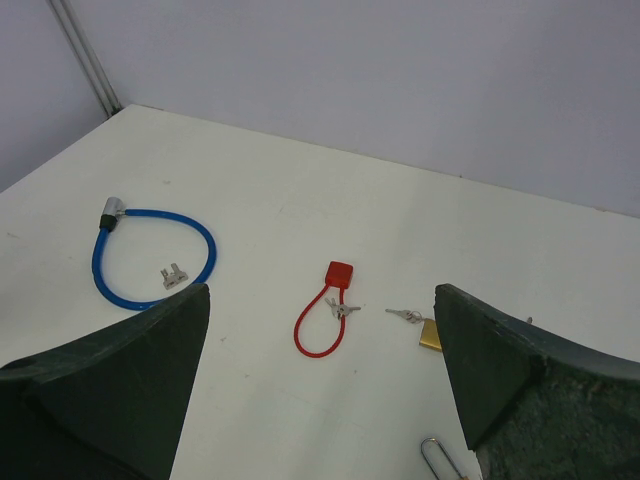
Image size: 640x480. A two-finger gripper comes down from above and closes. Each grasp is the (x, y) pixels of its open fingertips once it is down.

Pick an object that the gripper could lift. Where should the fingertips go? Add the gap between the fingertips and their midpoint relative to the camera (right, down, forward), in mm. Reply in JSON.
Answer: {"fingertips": [[318, 281], [361, 279]], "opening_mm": 60, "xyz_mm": [22, 50, 546]}

